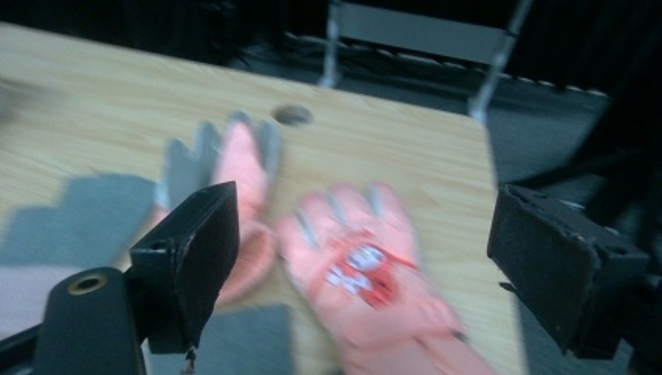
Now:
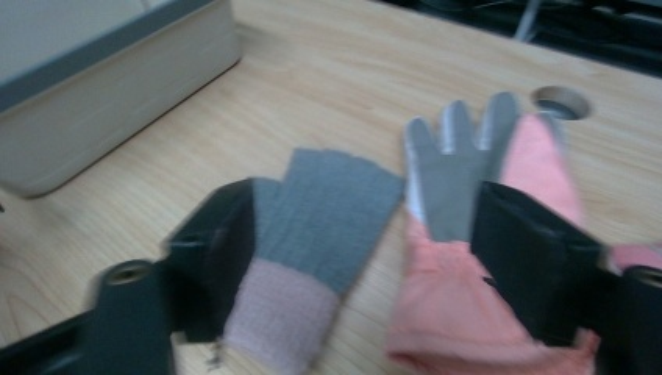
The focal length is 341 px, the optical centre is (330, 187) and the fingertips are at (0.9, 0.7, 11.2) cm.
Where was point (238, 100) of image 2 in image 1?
[11, 149]
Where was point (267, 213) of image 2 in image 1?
[39, 233]
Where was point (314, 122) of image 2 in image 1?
[92, 157]
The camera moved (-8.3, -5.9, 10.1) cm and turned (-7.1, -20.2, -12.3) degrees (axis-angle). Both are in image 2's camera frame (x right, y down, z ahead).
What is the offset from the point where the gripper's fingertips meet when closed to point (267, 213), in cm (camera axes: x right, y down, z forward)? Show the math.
Same point in image 1: (39, 233)
Lens distortion: small
Without the rotation = (39, 233) rotated by (7.1, 20.2, 12.3) degrees = (205, 146)
Shift in y = 146 − 213 = -67 px
Pixels from centre = 146 − 187 = -41 px
Depth = (focal length × move down − pixels from centre × move ahead) ÷ shift = (341 × (-5.9) − (-41) × 10.1) ÷ (-67) = (-2011.9 − (-414.1)) ÷ (-67) = -1597.8 ÷ (-67) = 23.8 cm
Right of the camera = (x − centre x) × depth ÷ focal length = (267 − 330) × 23.8 ÷ 341 = -4.4 cm
Down from the camera = (y − centre y) × depth ÷ focal length = (213 − 187) × 23.8 ÷ 341 = 1.8 cm
Offset = (right, down, depth) − fingertips = (-4.4, 1.8, 23.8) − (0.9, 0.7, 11.2) = (-5.3, 1.1, 12.6) cm
Between the fingers? no
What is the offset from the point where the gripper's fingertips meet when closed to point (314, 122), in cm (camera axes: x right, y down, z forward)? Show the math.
Same point in image 1: (92, 157)
Lens distortion: small
Without the rotation = (92, 157) rotated by (7.1, 20.2, 12.3) degrees = (250, 89)
Shift in x = 250 − 314 = -64 px
Pixels from centre = 250 − 330 = -80 px
Depth = (focal length × move right − pixels from centre × move ahead) ÷ shift = (341 × (-8.3) − (-80) × 10.1) ÷ (-64) = (-2830.3 − (-808)) ÷ (-64) = -2022.3 ÷ (-64) = 31.6 cm
Right of the camera = (x − centre x) × depth ÷ focal length = (314 − 330) × 31.6 ÷ 341 = -1.5 cm
Down from the camera = (y − centre y) × depth ÷ focal length = (122 − 187) × 31.6 ÷ 341 = -6.0 cm
Offset = (right, down, depth) − fingertips = (-1.5, -6.0, 31.6) − (0.9, 0.7, 11.2) = (-2.4, -6.7, 20.4) cm
Between the fingers? no
